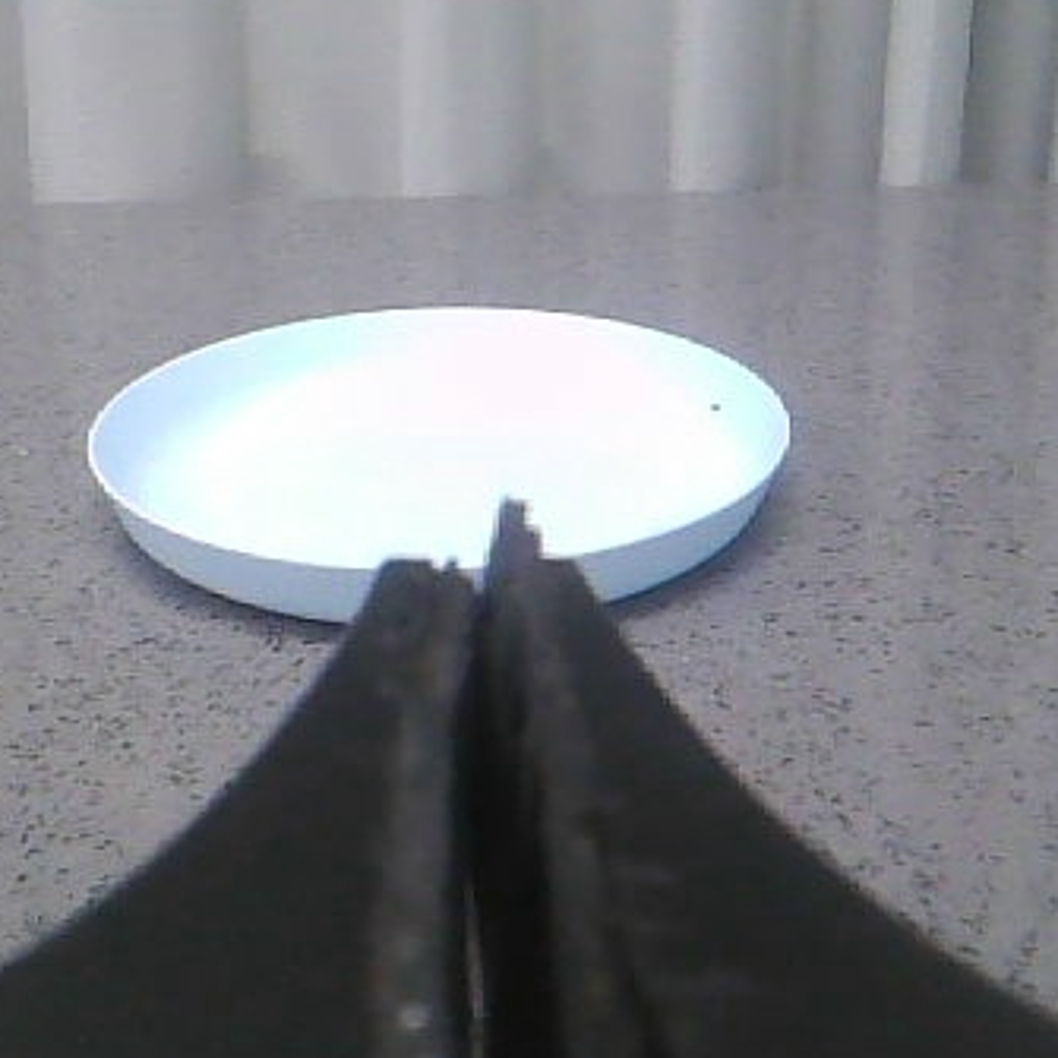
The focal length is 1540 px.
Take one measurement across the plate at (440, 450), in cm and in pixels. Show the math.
Real size: about 17.8 cm
Edges: (98, 484), (791, 435)
Size in pixels = sqrt((791 - 98)^2 + (484 - 435)^2) = 695 px
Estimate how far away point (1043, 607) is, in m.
0.352
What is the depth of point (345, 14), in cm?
73.8
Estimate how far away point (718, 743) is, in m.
0.302
